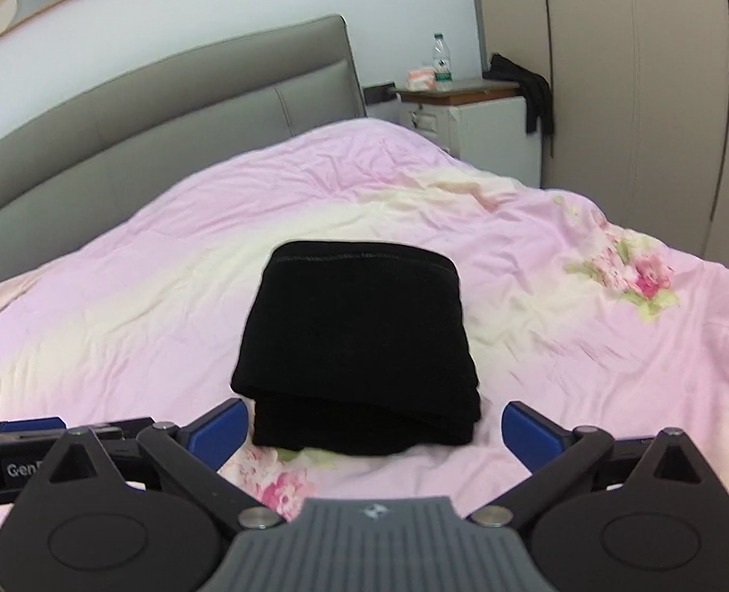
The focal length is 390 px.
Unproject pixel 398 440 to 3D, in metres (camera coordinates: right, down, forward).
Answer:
(0.029, 0.124, 0.327)

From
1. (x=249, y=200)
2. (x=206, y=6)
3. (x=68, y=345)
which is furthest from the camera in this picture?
(x=206, y=6)

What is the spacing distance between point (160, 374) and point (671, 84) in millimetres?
1693

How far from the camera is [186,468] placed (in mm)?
69

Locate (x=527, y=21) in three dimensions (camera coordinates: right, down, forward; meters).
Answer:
(0.720, -1.258, 1.381)

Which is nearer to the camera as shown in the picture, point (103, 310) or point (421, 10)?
point (103, 310)

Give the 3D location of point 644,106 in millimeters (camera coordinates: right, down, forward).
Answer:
(1051, -738, 1111)

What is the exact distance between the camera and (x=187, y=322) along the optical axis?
591 millimetres

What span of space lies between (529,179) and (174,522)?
1.981m

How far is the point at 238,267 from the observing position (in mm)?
698

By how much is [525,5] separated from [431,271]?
5.562 feet

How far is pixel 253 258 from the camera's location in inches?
28.08

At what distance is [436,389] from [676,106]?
146.3 centimetres

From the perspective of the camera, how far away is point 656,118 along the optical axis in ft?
3.571

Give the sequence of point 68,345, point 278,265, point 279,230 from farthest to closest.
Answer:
point 279,230 > point 68,345 > point 278,265

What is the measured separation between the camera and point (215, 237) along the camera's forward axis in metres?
0.812

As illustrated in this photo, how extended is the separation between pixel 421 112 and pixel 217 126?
0.808 metres

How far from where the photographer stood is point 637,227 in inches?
55.46

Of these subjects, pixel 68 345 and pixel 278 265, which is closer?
pixel 278 265

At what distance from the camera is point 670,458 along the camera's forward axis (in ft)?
0.217

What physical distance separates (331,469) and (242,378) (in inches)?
4.35

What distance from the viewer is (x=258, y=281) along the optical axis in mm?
652

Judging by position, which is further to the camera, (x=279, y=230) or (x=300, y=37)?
(x=300, y=37)
